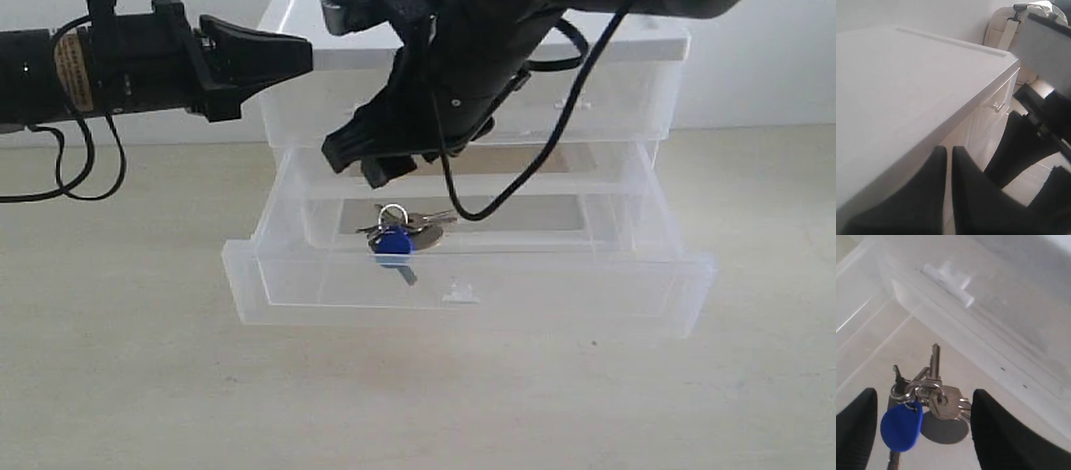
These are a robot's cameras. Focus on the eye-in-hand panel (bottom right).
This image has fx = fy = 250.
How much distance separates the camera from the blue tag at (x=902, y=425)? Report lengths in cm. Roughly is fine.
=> 18 cm from the camera.
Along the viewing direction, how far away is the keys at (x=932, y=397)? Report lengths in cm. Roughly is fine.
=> That's 19 cm.
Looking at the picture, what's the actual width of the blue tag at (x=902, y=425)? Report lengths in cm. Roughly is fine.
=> Something like 3 cm.
